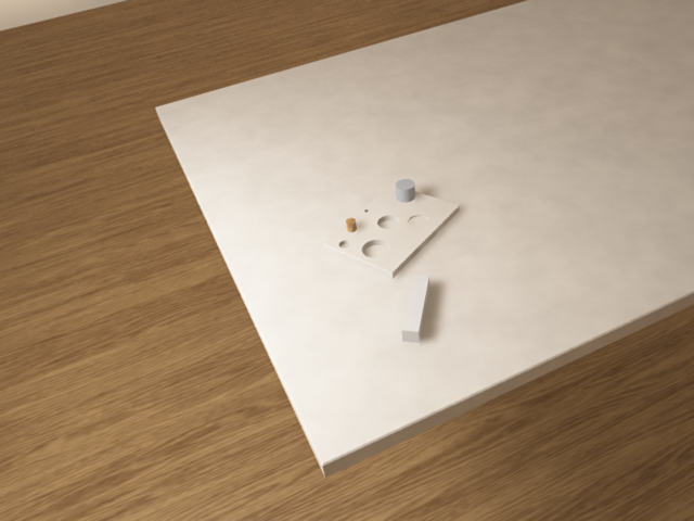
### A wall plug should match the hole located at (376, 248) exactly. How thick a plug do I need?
4.6 cm

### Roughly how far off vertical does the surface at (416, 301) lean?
90 deg

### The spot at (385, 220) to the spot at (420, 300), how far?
22.4 cm

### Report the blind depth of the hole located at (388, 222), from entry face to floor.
1.1 cm

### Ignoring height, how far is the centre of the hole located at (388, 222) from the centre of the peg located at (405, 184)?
7.6 cm

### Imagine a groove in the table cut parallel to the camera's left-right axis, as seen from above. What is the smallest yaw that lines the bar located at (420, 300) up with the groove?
77 deg

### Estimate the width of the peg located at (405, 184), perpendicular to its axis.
3.3 cm

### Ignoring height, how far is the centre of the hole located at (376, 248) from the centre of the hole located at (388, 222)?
7.1 cm

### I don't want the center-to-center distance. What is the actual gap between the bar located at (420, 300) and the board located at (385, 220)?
3.7 cm

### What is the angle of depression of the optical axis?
40 deg

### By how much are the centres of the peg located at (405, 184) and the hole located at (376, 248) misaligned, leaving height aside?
14.7 cm

